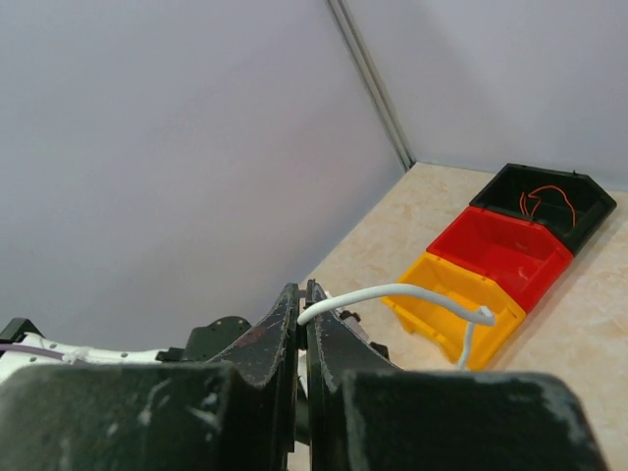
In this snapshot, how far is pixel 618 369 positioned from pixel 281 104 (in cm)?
72.1

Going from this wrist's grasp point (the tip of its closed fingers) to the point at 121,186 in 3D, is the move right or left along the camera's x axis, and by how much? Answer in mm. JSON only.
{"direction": "left", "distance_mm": 344}

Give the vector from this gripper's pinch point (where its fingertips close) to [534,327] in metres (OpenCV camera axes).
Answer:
(0.329, 0.111, 0.414)

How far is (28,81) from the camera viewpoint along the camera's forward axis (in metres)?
0.580

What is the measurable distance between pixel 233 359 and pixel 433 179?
918mm

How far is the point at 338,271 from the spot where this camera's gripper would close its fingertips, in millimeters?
723

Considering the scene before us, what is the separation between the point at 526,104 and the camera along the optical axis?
680 millimetres

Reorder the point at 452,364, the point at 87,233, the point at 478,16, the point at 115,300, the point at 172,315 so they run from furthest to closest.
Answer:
1. the point at 172,315
2. the point at 115,300
3. the point at 87,233
4. the point at 478,16
5. the point at 452,364

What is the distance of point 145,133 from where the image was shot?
68.7cm

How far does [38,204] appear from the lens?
62.8 centimetres

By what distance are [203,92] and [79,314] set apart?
0.476 m

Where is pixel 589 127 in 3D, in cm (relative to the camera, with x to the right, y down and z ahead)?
(45.5, -18.4, 62.7)

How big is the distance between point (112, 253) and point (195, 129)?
11.10 inches

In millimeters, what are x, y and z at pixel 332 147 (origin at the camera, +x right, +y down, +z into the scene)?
(44, -216, 914)

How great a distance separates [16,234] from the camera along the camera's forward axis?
622 millimetres

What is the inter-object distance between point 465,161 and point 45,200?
0.851m

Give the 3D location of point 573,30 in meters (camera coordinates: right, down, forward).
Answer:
(0.373, -0.298, 0.545)

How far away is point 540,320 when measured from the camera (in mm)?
566

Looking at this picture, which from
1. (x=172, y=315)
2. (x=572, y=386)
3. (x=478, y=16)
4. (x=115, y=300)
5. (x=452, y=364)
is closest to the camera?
(x=572, y=386)

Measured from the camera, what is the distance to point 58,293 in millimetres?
681

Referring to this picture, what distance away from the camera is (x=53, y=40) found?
0.583 m

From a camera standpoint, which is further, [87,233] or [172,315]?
[172,315]

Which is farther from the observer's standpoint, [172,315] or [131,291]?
[172,315]

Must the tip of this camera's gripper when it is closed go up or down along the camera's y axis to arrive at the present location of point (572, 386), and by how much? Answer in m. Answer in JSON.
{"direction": "down", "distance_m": 0.169}

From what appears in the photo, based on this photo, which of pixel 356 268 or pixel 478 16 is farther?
pixel 356 268

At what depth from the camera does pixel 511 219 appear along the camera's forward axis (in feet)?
2.039

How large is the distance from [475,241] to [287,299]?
0.651m
